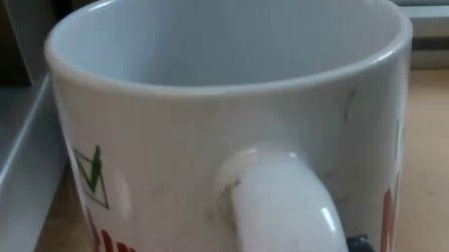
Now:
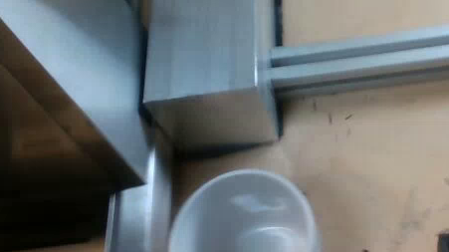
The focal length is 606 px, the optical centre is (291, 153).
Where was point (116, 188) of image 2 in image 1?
out of view
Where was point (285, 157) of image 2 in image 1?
hidden
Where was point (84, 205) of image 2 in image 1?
out of view
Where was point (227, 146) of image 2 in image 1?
hidden
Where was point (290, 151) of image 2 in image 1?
hidden
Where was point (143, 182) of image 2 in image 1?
[28, 80]
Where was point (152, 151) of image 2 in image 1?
hidden
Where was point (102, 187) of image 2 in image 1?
out of view
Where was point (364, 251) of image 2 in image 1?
out of view
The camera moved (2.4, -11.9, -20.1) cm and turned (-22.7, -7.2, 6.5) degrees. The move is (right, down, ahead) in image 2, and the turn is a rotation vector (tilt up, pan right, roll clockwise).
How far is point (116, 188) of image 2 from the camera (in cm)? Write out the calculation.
Same point in image 1: out of view, so can't triangulate
Estimated depth ≈ 40.0 cm
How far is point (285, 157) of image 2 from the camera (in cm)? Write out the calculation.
Same point in image 1: hidden, so can't triangulate
Estimated depth ≈ 45.2 cm
